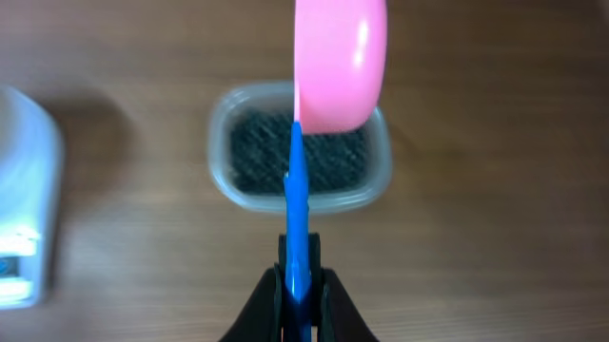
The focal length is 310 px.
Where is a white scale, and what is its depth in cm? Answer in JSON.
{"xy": [30, 141], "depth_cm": 29.7}
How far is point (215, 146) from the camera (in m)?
0.27
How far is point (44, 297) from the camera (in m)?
0.29
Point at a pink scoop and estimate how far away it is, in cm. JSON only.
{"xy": [341, 25], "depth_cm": 11.1}
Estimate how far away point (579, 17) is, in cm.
45.4
